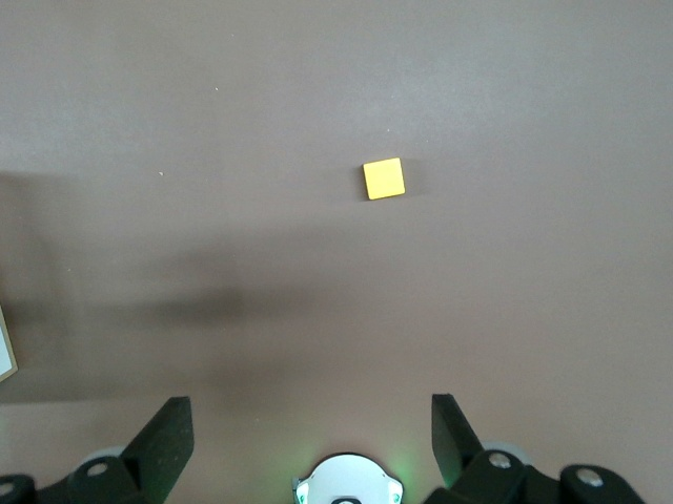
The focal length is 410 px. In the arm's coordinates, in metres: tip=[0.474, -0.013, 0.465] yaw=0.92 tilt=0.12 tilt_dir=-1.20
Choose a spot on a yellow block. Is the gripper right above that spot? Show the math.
Yellow block: at (384, 179)
Spot straight below the gripper: (348, 225)
Error right in the picture ≈ 0.050 m
Error up in the picture ≈ 0.071 m
Picture right, in the arm's axes = (cos(yaw), sin(yaw)) = (cos(0.92), sin(0.92)) = (0.606, 0.796)
Picture up, in the arm's axes = (-sin(yaw), cos(yaw)) = (-0.796, 0.606)
Move = error right · picture right + error up · picture up = 0.050 · (0.606, 0.796) + 0.071 · (-0.796, 0.606) = (-0.026, 0.083) m
New position = tip + move = (0.474, -0.013) + (-0.026, 0.083) = (0.448, 0.070) m
Length of the move = √((-0.026)² + 0.083²) = 0.087 m
Lined up (within 0.02 m)? 0.087 ≥ 0.02, so no
